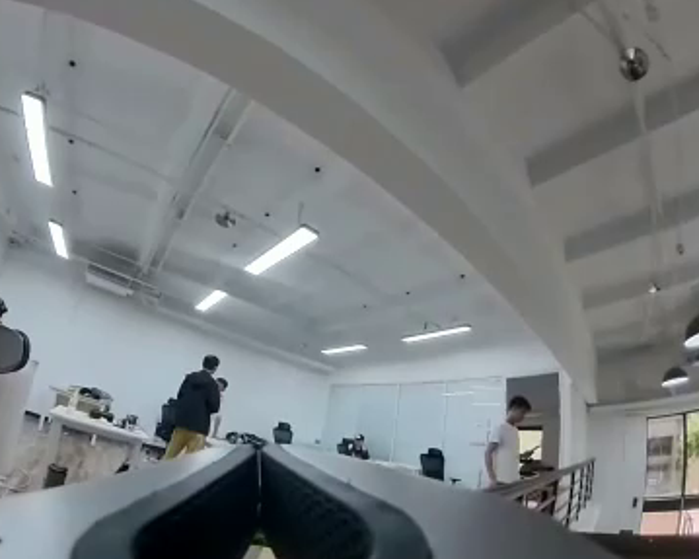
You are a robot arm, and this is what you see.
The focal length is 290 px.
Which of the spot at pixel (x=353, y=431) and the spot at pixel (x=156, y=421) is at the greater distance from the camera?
the spot at pixel (x=353, y=431)

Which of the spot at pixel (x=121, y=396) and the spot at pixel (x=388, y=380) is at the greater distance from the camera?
the spot at pixel (x=388, y=380)

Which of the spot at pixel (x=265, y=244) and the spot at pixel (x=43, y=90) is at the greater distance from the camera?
the spot at pixel (x=265, y=244)

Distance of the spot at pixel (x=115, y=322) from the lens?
459 cm

